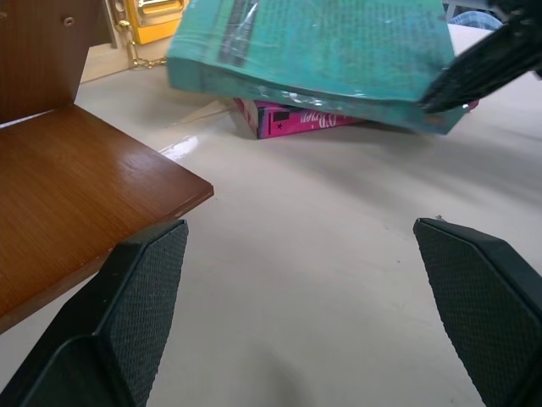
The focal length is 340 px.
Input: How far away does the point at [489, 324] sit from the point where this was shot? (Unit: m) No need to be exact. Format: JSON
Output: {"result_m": 0.07}
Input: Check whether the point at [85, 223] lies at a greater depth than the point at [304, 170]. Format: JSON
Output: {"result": false}
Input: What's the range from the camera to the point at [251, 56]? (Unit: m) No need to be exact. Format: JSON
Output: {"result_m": 0.25}
